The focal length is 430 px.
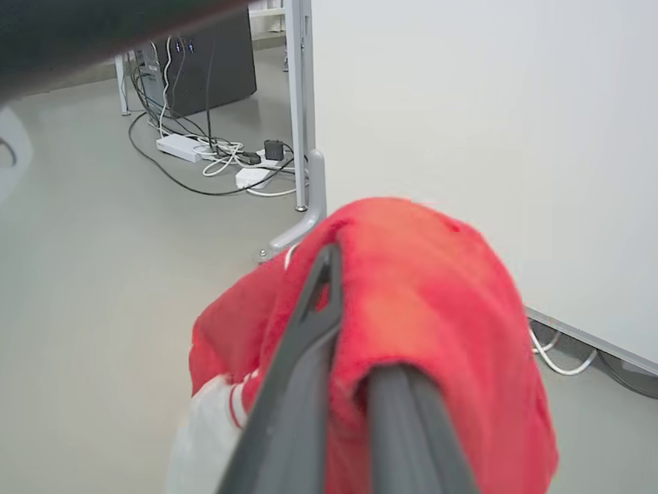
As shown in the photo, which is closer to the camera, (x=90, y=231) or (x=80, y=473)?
(x=80, y=473)

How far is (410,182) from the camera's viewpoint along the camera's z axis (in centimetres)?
79.8

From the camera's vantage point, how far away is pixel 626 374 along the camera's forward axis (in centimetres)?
70.3

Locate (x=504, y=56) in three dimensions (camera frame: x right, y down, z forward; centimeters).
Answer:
(24.9, -27.2, 58.3)

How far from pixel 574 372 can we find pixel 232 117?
176.8cm

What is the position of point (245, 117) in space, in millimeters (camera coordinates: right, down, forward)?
(-393, -605, 1999)

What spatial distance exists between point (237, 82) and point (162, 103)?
17.89 inches

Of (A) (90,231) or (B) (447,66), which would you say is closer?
(B) (447,66)

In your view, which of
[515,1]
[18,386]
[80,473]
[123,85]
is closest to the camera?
[515,1]

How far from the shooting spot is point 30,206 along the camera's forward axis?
126.5cm

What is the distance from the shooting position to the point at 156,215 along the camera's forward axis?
3.913 ft

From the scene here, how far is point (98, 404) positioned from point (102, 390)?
0.03 metres

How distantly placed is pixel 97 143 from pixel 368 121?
4.276ft

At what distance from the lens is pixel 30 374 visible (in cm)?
75.7

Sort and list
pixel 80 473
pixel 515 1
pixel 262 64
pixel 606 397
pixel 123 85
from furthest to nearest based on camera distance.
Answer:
pixel 262 64 → pixel 123 85 → pixel 606 397 → pixel 80 473 → pixel 515 1

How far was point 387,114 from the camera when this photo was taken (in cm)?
76.6

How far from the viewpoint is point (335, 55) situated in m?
0.79

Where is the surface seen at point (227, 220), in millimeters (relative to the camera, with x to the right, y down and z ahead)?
(-273, -71, 1155)

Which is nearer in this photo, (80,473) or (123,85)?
(80,473)

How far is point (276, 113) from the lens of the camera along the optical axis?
2.02 m

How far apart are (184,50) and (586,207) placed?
1.75 metres

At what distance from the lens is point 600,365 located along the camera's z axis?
722mm

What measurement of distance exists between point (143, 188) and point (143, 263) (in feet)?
1.36
